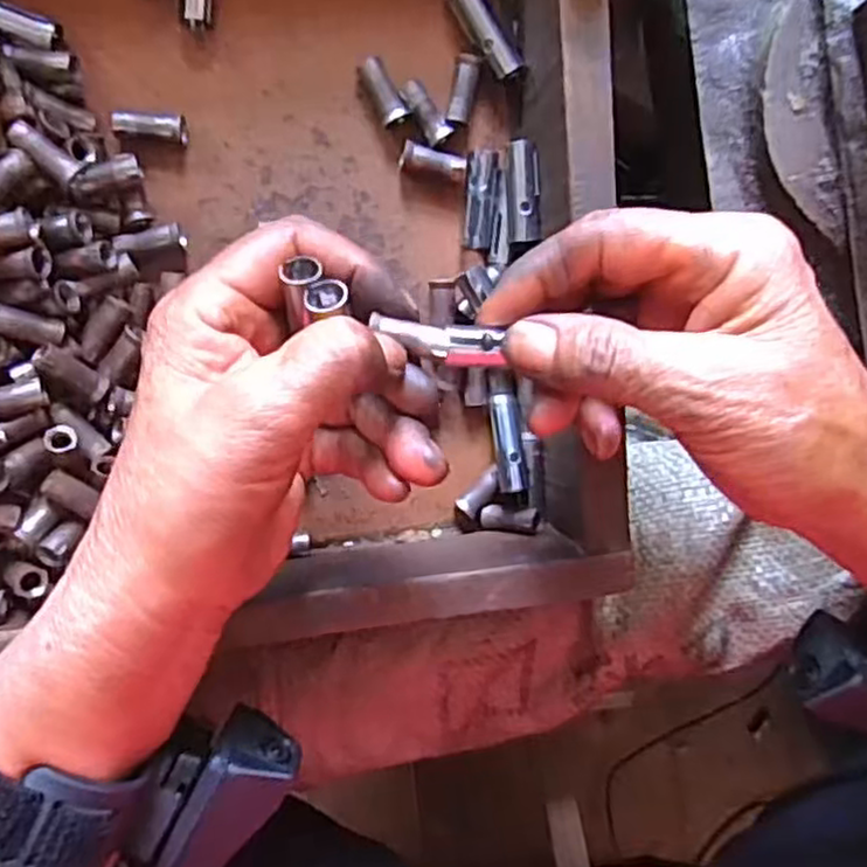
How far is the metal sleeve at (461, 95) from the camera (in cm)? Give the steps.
Endpoints: (471, 53), (455, 128)
Physical span ≈ 2.9 cm
Span in pixels = √((471 - 455)² + (128 - 53)²) = 77 px
Focal length ≈ 820 px
Distance from the camera = focal length · physical span / span in pixels = 820 · 2.9 / 77 = 30.9 cm
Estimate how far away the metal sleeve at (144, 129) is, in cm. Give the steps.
Endpoints: (110, 119), (188, 130)
Physical span ≈ 2.9 cm
Span in pixels = √((188 - 110)² + (130 - 119)²) = 79 px
Distance from the camera = focal length · physical span / span in pixels = 820 · 2.9 / 79 = 30.1 cm
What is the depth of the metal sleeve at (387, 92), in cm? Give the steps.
Endpoints: (363, 60), (400, 124)
Physical span ≈ 2.8 cm
Span in pixels = √((400 - 363)² + (124 - 60)²) = 74 px
Distance from the camera = focal length · physical span / span in pixels = 820 · 2.8 / 74 = 31.0 cm
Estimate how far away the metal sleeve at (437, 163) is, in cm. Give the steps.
Endpoints: (399, 156), (467, 168)
Physical span ≈ 2.6 cm
Span in pixels = √((467 - 399)² + (168 - 156)²) = 69 px
Distance from the camera = focal length · physical span / span in pixels = 820 · 2.6 / 69 = 30.9 cm
